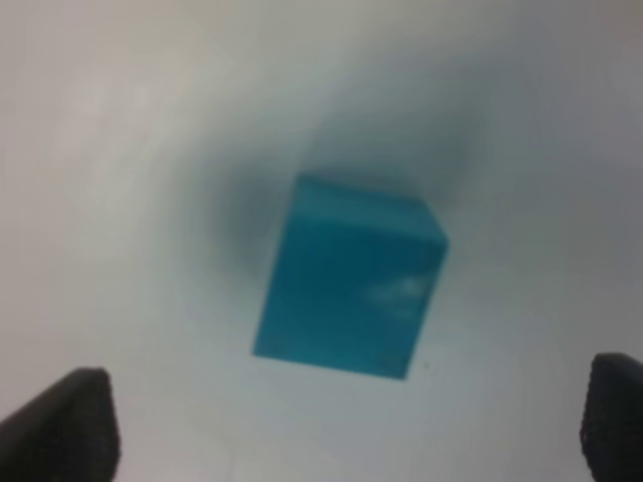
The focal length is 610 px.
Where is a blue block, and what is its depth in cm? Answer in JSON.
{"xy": [363, 253], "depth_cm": 14.5}
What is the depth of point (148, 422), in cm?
18.4
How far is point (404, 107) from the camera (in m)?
0.164
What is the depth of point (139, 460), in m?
0.188
